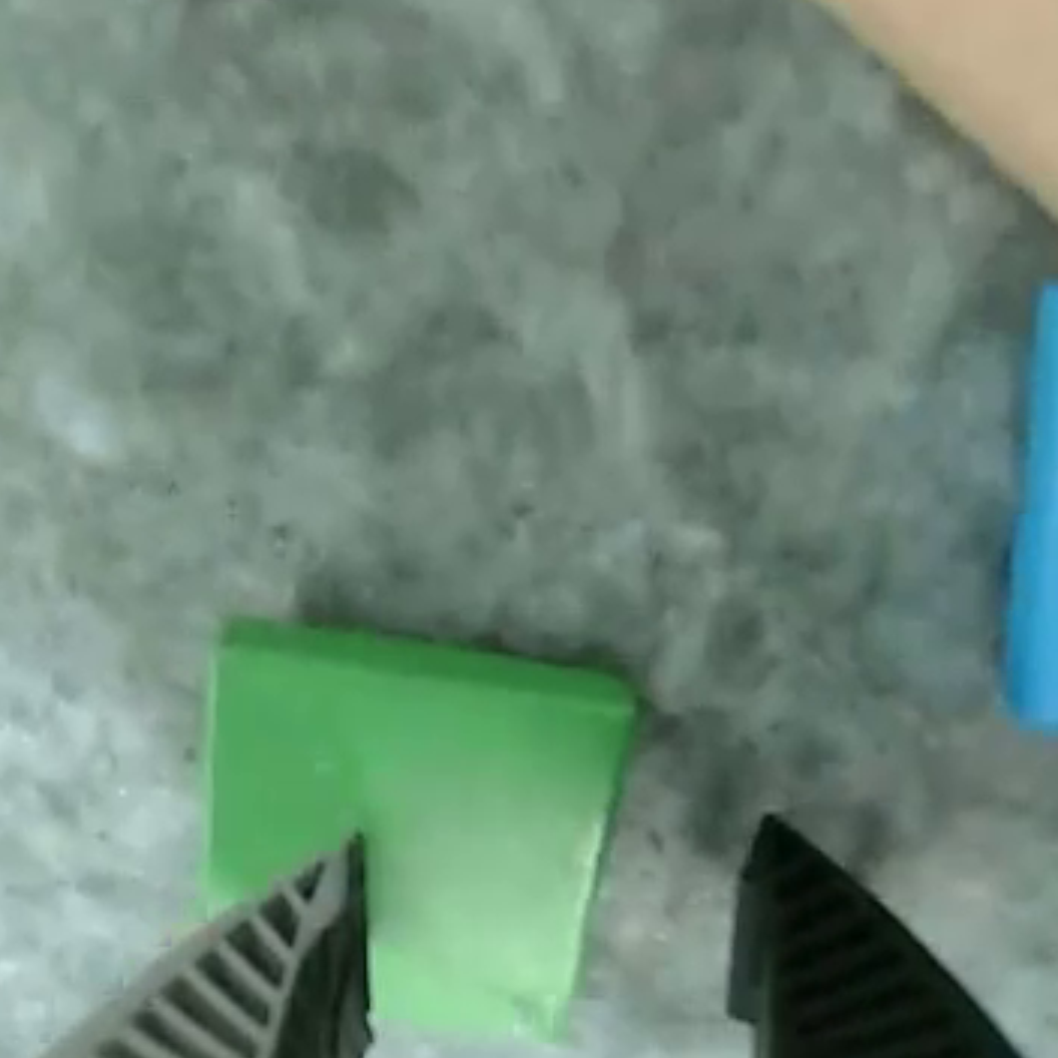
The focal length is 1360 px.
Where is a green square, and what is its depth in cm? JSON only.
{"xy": [470, 764], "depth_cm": 11.7}
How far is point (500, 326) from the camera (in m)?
0.11
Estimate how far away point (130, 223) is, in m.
0.10
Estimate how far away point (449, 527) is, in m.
0.11
